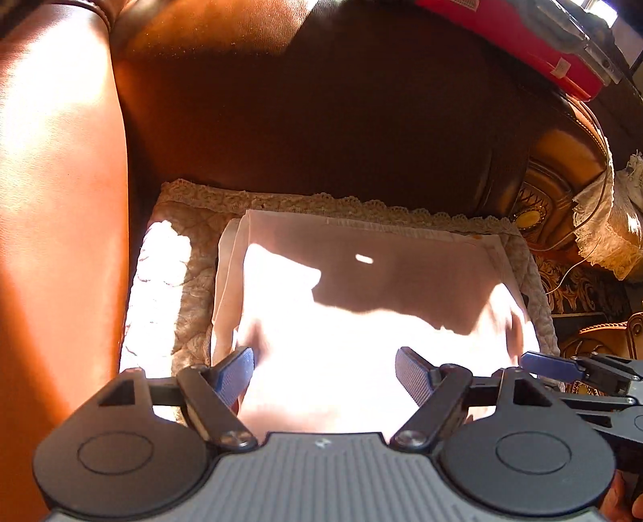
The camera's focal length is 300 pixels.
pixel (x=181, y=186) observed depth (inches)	11.1
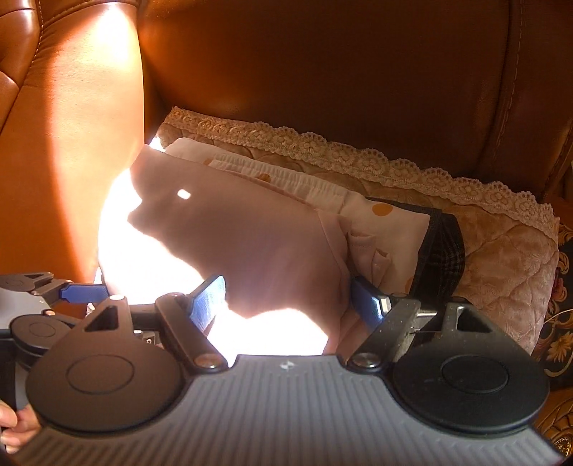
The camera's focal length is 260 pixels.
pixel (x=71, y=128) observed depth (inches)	9.9
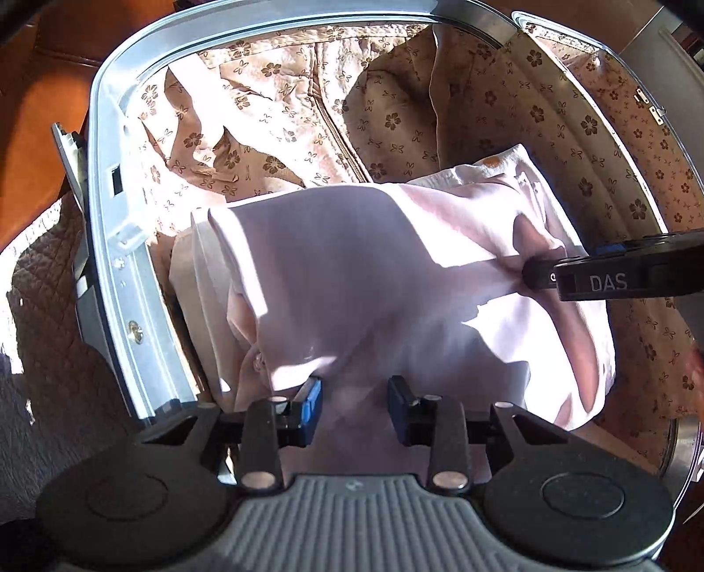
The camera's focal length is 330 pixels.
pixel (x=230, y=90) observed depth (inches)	8.3
